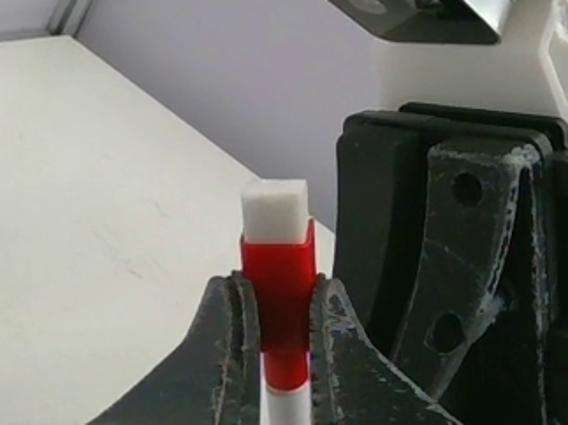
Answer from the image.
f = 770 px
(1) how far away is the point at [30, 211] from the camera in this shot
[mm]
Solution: Approximately 568mm.
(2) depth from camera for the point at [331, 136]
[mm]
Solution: Approximately 859mm.
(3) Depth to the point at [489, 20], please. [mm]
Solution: Approximately 169mm.
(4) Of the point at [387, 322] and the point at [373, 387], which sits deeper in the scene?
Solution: The point at [387, 322].
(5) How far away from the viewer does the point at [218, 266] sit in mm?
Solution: Approximately 652mm.
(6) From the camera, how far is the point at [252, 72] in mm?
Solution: Approximately 869mm.
